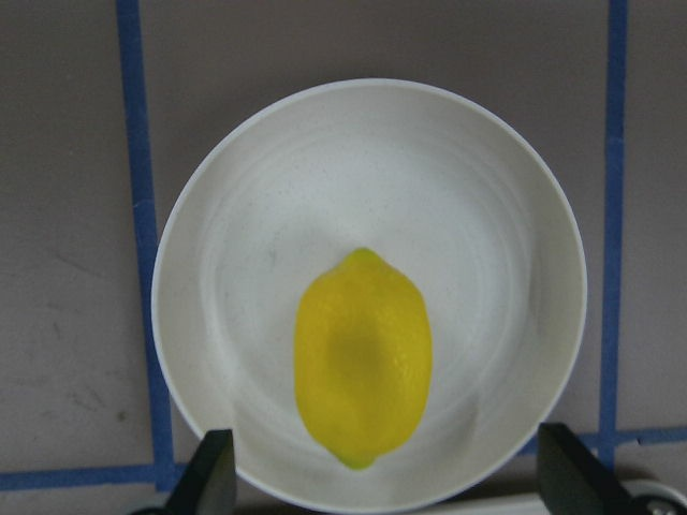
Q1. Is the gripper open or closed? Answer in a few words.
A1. It is open.

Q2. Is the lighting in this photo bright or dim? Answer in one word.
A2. Dim

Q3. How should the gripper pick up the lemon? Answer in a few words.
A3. Gently, around its middle.

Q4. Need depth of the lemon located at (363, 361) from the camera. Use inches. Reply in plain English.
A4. The distance between the lens and the lemon located at (363, 361) is 7.4 in.

